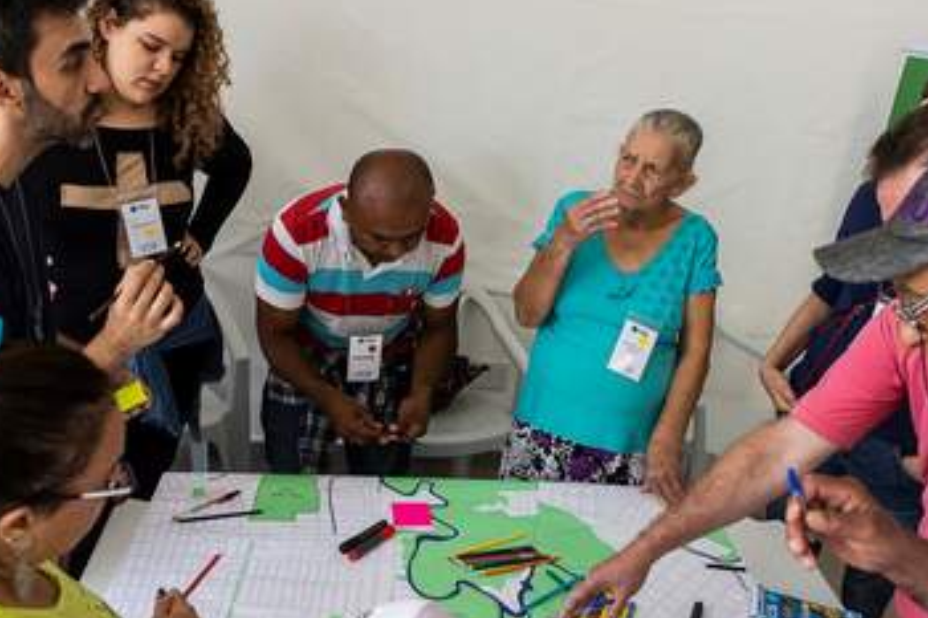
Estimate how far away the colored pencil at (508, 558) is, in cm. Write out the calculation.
Edge pixels: (463, 562), (544, 555)
Real size across the view ≈ 15.2 cm
Size in the image = sqrt((544 - 463)^2 + (562 - 555)^2) = 81 px
Focal length ≈ 860 px
Distance from the camera = focal length * real size / size in the image = 860 * 15.2 / 81 = 161.4 cm
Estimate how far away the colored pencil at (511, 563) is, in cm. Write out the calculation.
Edge pixels: (472, 569), (551, 555)
Real size across the view ≈ 15.1 cm
Size in the image = sqrt((551 - 472)^2 + (569 - 555)^2) = 80 px
Distance from the camera = focal length * real size / size in the image = 860 * 15.1 / 80 = 162.3 cm
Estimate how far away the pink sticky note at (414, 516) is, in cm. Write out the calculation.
Edge pixels: (390, 514), (434, 514)
Real size across the view ≈ 8.6 cm
Size in the image = 434 - 390 = 44 px
Distance from the camera = focal length * real size / size in the image = 860 * 8.6 / 44 = 168.1 cm
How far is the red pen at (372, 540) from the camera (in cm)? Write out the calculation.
Edge pixels: (346, 557), (391, 526)
Real size across the view ≈ 10.2 cm
Size in the image = sqrt((391 - 346)^2 + (557 - 526)^2) = 55 px
Distance from the camera = focal length * real size / size in the image = 860 * 10.2 / 55 = 159.5 cm
